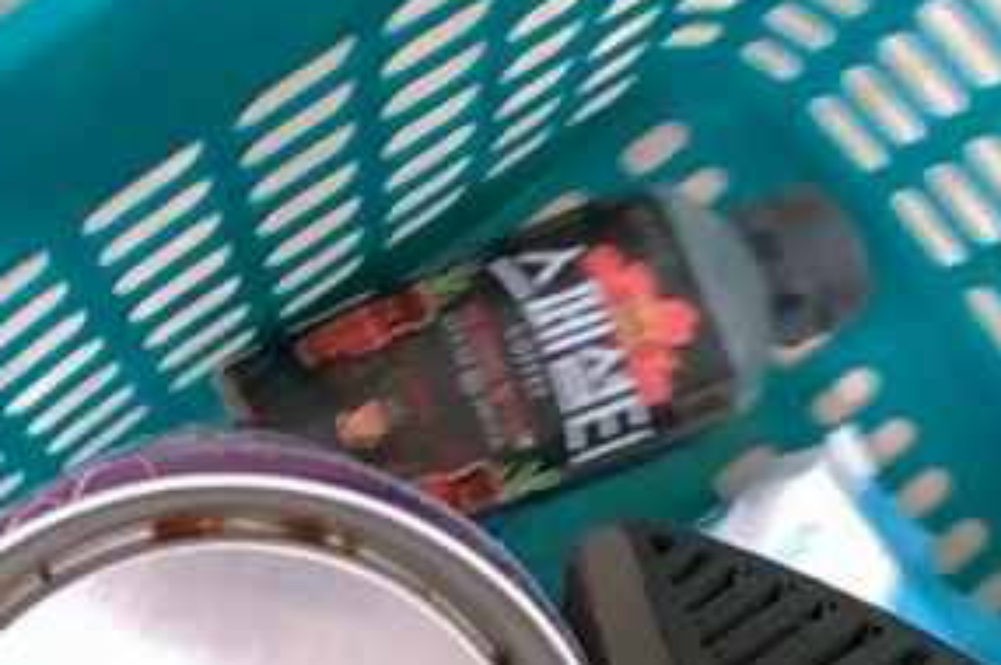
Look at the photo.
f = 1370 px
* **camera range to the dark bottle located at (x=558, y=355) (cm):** 32.2
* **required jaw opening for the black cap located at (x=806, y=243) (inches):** 1.0
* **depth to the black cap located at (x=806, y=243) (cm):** 34.1
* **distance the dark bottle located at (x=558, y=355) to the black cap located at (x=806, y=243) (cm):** 7.4
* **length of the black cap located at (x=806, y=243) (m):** 0.036
